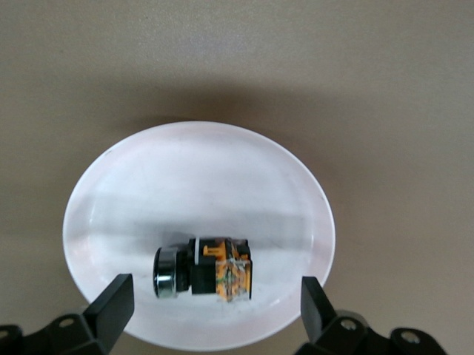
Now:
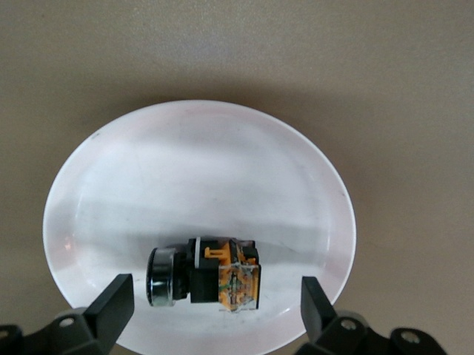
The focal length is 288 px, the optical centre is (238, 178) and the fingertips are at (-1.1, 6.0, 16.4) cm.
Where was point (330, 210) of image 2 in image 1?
[312, 211]
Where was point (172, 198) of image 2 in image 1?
[174, 203]
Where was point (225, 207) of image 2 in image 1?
[220, 210]
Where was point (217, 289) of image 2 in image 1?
[214, 282]
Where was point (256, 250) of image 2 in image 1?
[248, 247]
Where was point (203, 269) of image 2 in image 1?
[202, 265]
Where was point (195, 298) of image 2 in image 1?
[196, 290]
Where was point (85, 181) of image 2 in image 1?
[98, 190]
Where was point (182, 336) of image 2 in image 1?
[184, 325]
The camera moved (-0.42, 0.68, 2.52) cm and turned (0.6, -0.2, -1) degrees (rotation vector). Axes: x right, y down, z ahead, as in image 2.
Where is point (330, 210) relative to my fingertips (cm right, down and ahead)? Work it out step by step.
In image 1: (312, 211)
Lens distortion: small, but the point shifts too little to triangulate reliably
Depth ≈ 17.7 cm
Right of the camera = (x - centre x) * depth / focal length = (330 - 238) * 17.7 / 288 = 5.7 cm
Down from the camera = (y - centre y) * depth / focal length = (210 - 178) * 17.7 / 288 = 2.0 cm
From the fingertips = (right, down, depth) - fingertips = (5.7, 2.0, 17.7) - (-1.1, 6.0, 16.4) = (6.8, -4.0, 1.3) cm
If I closed now, would that point be between the fingertips? no
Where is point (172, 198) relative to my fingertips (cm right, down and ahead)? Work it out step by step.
In image 1: (174, 203)
Lens distortion: small
Without the rotation = (174, 203) rotated by (-0.6, 0.2, 1) degrees = (175, 205)
Shift in y = 205 - 198 = 7 px, too small to triangulate
Depth ≈ 17.9 cm
Right of the camera = (x - centre x) * depth / focal length = (172 - 238) * 17.9 / 288 = -4.1 cm
Down from the camera = (y - centre y) * depth / focal length = (198 - 178) * 17.9 / 288 = 1.2 cm
From the fingertips = (right, down, depth) - fingertips = (-4.1, 1.2, 17.9) - (-1.1, 6.0, 16.4) = (-3.0, -4.8, 1.5) cm
If I closed now, would that point be between the fingertips? no
